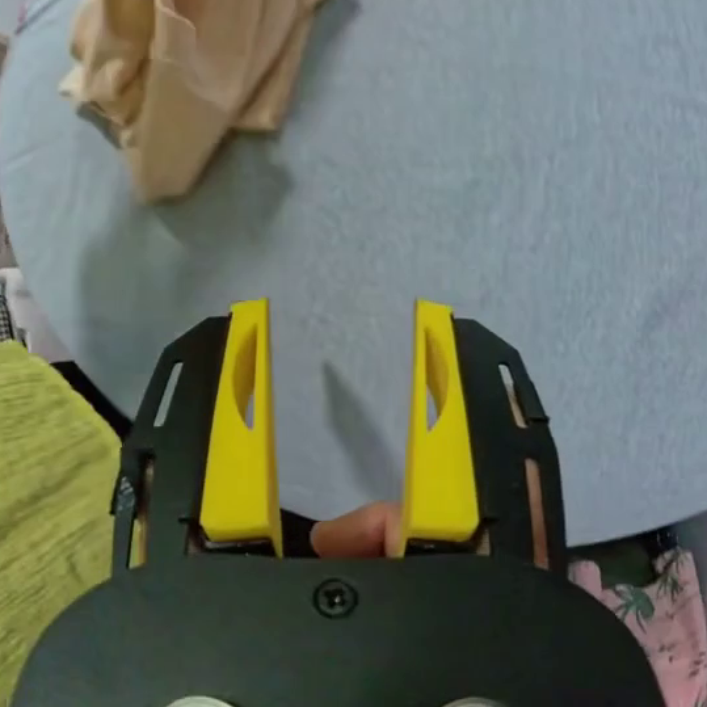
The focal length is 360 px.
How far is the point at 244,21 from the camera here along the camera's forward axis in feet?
0.606

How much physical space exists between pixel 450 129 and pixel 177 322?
282mm

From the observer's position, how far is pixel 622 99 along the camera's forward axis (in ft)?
0.593

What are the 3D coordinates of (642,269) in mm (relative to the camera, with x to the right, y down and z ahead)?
(204, -54, 205)

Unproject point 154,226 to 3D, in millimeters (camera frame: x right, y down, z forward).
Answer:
(-191, -119, 303)

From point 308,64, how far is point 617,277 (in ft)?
0.941

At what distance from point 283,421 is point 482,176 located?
24.5cm

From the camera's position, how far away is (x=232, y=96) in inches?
8.61

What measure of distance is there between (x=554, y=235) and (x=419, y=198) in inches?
3.86

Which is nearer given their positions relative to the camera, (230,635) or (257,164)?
(230,635)

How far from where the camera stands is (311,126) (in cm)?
24.7

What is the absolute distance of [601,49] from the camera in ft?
0.571

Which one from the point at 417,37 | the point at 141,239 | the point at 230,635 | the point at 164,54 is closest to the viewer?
the point at 230,635

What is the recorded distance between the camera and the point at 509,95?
0.671 feet

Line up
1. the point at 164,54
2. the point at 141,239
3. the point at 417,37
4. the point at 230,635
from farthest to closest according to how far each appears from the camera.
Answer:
1. the point at 141,239
2. the point at 417,37
3. the point at 164,54
4. the point at 230,635

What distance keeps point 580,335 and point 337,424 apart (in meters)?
0.194

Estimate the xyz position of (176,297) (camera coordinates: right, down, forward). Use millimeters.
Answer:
(-164, -50, 309)

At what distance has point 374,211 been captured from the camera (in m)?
0.249

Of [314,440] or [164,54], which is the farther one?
[314,440]

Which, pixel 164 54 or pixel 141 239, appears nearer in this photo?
pixel 164 54

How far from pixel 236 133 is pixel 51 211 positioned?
0.303 metres

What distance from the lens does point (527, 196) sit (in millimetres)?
218

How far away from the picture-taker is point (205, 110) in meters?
0.213
